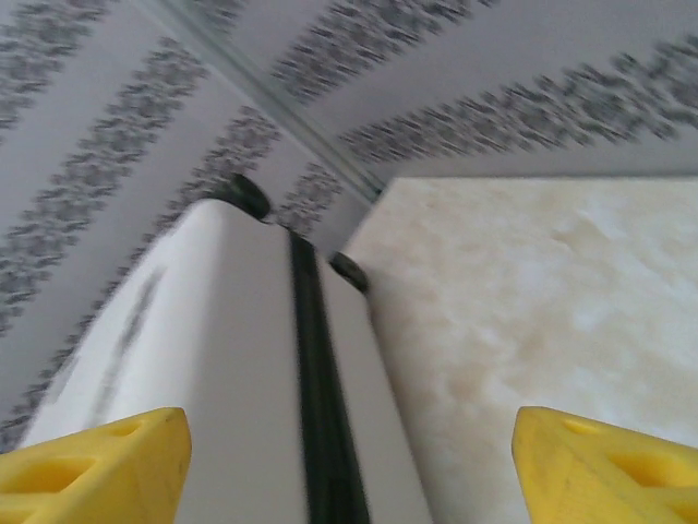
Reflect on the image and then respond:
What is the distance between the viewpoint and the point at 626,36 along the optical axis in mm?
238

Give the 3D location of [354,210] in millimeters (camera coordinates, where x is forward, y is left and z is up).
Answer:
(742, -10, 97)

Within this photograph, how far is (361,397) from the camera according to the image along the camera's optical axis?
331 millimetres

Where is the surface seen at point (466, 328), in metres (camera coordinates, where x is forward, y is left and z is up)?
(0.369, -0.101, -0.053)

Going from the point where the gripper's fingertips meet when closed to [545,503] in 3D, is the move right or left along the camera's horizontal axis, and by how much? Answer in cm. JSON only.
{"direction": "right", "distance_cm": 3.7}

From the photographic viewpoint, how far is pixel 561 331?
29.7cm

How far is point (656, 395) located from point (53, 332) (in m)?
0.687

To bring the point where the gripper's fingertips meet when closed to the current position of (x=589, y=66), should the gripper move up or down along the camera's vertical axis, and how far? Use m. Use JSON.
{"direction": "up", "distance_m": 0.163}

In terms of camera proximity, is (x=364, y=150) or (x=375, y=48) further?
(x=364, y=150)

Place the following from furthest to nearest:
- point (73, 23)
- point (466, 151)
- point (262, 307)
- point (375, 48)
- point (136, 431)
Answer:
point (73, 23)
point (466, 151)
point (375, 48)
point (262, 307)
point (136, 431)

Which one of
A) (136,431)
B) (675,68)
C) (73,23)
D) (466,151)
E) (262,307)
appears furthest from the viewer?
(73,23)

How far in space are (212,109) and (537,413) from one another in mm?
644

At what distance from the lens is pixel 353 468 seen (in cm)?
26.3

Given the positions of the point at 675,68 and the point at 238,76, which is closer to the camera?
the point at 675,68

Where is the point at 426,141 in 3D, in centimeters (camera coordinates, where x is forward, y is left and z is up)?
(49.5, -9.0, 14.5)

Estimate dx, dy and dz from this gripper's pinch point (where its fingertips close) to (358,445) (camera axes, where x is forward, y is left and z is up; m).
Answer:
(0.193, -0.005, -0.085)

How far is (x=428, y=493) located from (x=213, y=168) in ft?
1.722

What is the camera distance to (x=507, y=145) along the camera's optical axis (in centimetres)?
40.0

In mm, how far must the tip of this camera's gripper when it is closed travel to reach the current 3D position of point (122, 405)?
182

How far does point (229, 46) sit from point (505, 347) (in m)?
0.536

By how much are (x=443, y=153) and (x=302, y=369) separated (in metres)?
0.314

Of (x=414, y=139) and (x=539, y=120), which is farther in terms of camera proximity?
(x=414, y=139)

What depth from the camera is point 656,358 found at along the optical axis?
9.53 inches

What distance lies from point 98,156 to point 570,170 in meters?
0.578

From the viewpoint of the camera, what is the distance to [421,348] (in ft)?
1.299

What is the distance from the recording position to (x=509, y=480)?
26.5 centimetres

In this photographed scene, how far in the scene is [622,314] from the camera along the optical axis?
0.891ft
